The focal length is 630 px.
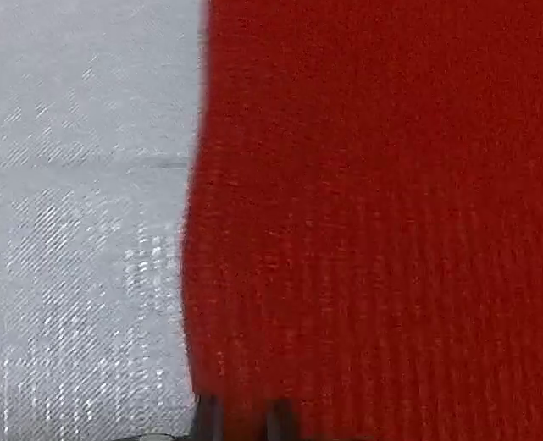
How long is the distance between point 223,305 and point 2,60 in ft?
0.375

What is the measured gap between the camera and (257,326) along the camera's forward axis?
0.544ft

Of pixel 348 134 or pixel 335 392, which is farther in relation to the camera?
pixel 348 134

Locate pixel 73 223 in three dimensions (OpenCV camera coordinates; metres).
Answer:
(-0.060, 0.000, 0.184)

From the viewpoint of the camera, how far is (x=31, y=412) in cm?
16.5

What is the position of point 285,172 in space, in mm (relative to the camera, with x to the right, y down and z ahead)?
(4, -14, 181)

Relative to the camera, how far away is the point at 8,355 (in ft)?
0.555

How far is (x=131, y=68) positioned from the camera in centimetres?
20.3

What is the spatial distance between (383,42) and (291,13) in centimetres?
3.2

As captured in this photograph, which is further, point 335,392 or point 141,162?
point 141,162

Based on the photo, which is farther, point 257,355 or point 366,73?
point 366,73

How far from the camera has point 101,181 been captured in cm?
18.9

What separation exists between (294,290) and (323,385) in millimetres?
27

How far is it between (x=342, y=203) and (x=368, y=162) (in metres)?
0.016

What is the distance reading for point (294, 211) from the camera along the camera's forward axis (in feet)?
0.581

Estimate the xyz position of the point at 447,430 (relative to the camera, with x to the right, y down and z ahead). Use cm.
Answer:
(4.7, 5.5, 15.5)

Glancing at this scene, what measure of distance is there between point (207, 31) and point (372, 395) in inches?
5.01

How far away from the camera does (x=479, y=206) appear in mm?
182

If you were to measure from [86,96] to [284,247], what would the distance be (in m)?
0.083

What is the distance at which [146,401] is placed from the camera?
171mm

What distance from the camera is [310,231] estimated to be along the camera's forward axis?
0.574 ft
